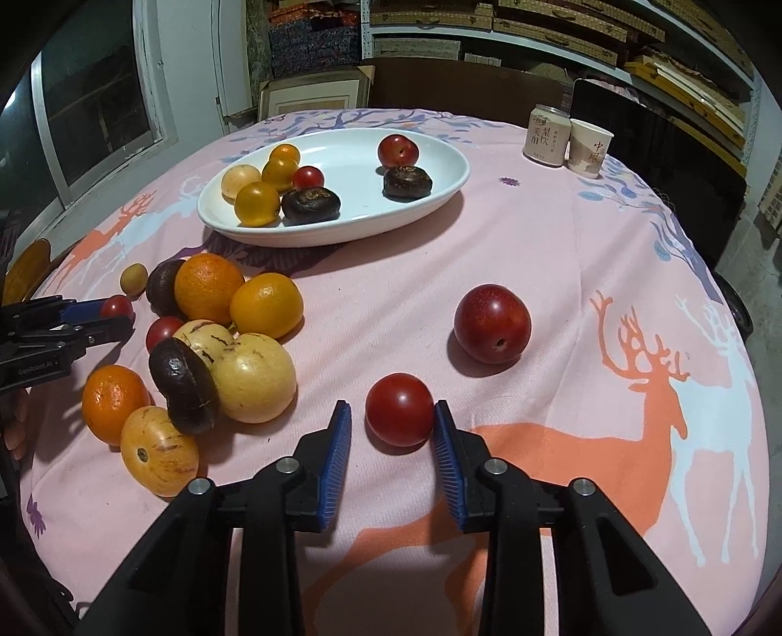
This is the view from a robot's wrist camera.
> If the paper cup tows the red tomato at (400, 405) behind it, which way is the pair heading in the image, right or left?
right
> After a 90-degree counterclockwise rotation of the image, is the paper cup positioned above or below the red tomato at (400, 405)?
above
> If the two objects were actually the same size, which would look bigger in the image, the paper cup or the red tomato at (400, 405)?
the red tomato
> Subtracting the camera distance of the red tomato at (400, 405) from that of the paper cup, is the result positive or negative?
positive
